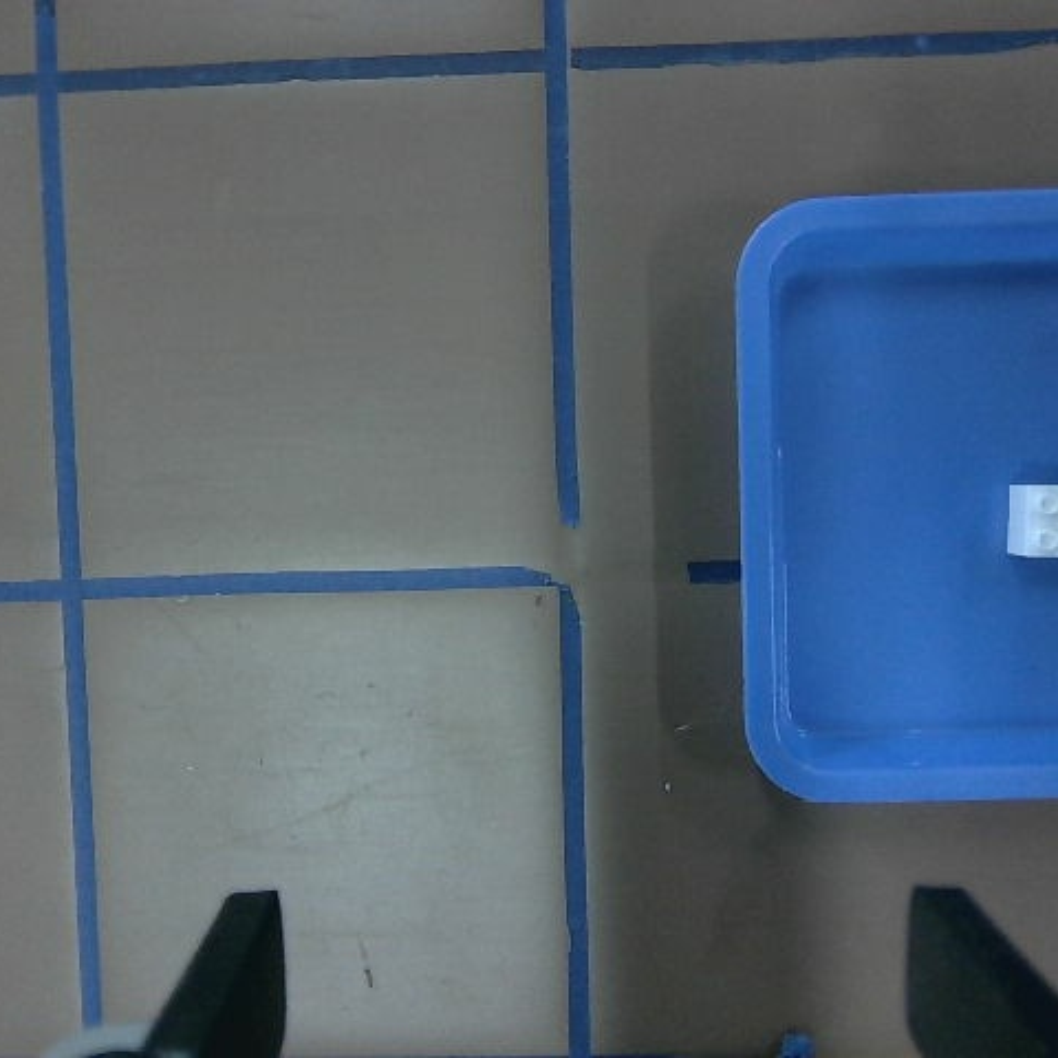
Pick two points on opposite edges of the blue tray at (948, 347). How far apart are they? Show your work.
Physical span ≈ 26.2 cm
Edge pixels: (977, 195), (988, 797)
Apparent span = √((988 - 977)² + (797 - 195)²) = 602 px
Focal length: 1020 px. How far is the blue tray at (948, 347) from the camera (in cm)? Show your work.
Distance = focal length · physical span / apparent span = 1020 · 26.2 / 602 = 44.4 cm
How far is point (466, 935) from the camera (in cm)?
49.6
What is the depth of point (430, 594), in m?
0.488
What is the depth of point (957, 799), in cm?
45.0
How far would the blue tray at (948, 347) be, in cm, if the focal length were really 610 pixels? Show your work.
Distance = focal length · physical span / apparent span = 610 · 26.2 / 602 = 26.5 cm
